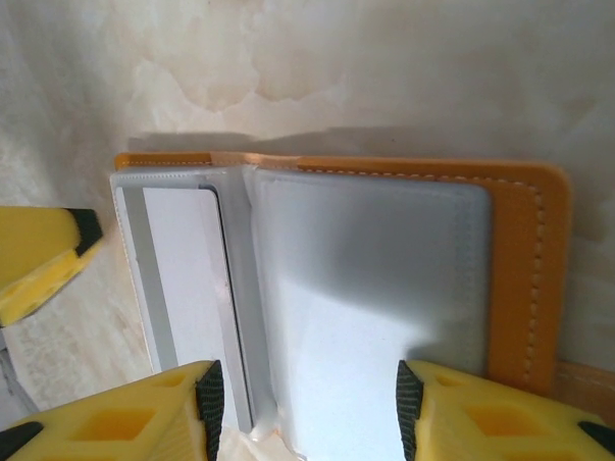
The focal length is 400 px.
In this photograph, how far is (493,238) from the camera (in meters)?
0.078

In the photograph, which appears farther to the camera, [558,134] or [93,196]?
[93,196]

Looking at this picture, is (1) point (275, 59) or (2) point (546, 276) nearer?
(2) point (546, 276)

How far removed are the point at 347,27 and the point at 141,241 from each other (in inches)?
3.95

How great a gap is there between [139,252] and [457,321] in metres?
0.111

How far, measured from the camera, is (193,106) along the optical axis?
0.431 ft

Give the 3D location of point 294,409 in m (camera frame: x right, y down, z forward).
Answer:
(-0.004, 0.055, 0.124)

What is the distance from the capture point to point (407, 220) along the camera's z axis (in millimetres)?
83

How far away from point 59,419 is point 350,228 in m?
0.065

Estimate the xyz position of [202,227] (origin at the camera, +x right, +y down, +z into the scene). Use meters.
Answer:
(-0.032, -0.001, 0.121)

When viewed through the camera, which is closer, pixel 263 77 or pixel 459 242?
pixel 459 242

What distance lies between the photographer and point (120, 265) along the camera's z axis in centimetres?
20.7

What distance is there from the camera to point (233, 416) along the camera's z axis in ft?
0.448

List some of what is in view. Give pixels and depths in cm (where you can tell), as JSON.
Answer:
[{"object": "clear sleeve", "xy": [369, 275]}, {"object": "pale credit card", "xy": [181, 275], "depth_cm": 13.5}]

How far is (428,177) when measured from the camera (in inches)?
3.26

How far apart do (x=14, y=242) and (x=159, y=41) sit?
0.280 feet

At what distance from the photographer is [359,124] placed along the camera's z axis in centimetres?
9.4

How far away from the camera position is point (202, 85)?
0.412ft
